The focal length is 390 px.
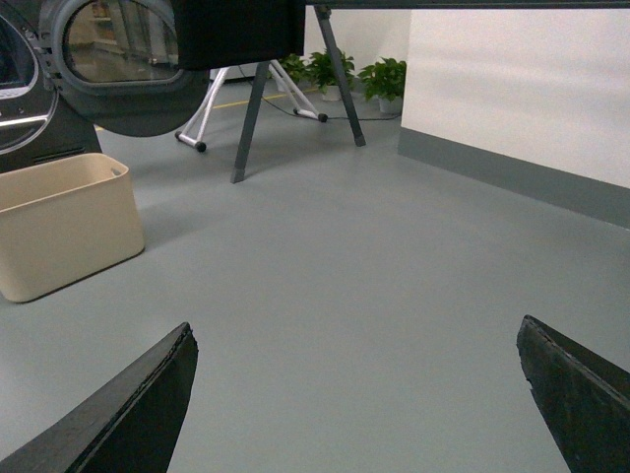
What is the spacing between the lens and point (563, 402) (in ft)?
0.272

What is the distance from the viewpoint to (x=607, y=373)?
75 millimetres

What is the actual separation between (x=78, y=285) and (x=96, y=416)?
105.7 centimetres

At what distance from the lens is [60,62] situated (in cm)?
114.1

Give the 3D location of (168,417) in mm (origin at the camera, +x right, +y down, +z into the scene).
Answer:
(-32, 38, 84)

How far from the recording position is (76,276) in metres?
0.984

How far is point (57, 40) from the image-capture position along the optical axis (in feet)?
3.682

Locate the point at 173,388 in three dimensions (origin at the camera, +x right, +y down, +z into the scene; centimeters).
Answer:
(-3.1, 3.3, 8.6)

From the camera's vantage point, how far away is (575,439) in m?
0.080

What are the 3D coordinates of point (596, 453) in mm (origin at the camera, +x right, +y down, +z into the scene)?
(55, 41, 76)

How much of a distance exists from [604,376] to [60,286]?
1.127m

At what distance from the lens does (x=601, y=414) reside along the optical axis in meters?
0.073

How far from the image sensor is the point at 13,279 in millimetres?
890

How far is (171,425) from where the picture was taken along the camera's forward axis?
8.6cm

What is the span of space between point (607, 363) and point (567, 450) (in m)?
0.021
